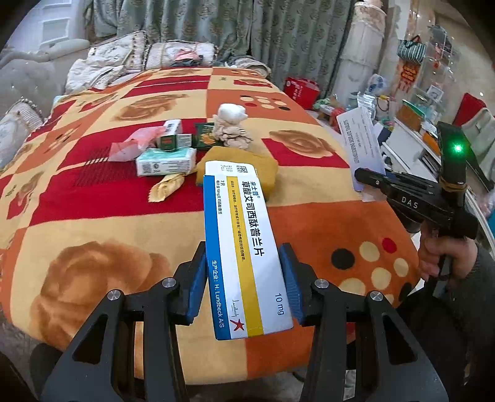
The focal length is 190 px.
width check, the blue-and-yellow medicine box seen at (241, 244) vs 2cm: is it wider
Yes.
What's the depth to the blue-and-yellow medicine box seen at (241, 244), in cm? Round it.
11cm.
